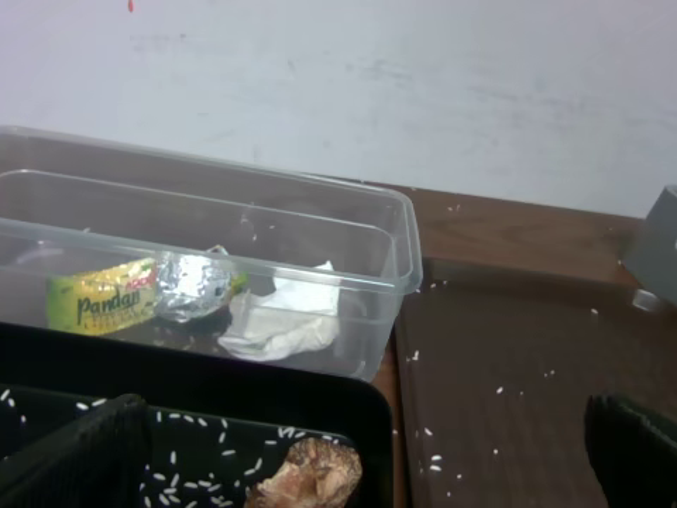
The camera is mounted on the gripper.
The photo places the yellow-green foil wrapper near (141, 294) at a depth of 10.8 inches.
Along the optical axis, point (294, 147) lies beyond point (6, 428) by 13.4 inches.
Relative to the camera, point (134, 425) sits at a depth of 3.6 inches.
